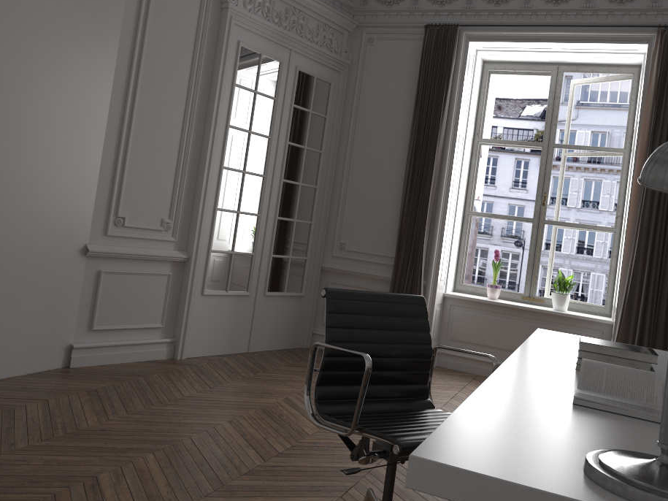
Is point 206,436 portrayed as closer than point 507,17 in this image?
Yes

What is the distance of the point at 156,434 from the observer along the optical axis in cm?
330

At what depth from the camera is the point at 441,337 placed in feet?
20.2

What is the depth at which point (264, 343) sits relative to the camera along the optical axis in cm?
572

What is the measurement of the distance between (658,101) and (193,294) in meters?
3.99

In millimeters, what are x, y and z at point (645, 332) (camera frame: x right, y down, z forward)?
(2420, 636, 5068)

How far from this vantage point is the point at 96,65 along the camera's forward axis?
412 cm

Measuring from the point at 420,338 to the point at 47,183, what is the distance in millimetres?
2620

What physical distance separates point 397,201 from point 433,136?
68 cm

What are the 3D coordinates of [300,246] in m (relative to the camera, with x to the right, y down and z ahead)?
(-0.31, -0.04, 5.93)

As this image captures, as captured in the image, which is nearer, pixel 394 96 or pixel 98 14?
pixel 98 14

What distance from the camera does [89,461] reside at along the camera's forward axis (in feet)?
9.37

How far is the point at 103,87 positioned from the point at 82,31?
38cm

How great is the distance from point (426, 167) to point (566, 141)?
172 centimetres

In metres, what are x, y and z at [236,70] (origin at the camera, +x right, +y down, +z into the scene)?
(-0.77, -1.42, 5.03)

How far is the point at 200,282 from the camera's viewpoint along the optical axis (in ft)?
16.6

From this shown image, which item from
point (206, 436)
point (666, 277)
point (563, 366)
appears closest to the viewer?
point (563, 366)

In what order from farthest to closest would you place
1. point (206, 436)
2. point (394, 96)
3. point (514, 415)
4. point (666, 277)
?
point (394, 96), point (666, 277), point (206, 436), point (514, 415)

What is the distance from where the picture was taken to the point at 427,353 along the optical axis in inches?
99.8

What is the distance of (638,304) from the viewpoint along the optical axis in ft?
16.6

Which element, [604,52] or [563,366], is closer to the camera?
[563,366]

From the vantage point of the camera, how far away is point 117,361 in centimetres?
459

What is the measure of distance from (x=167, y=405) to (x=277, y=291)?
209 cm
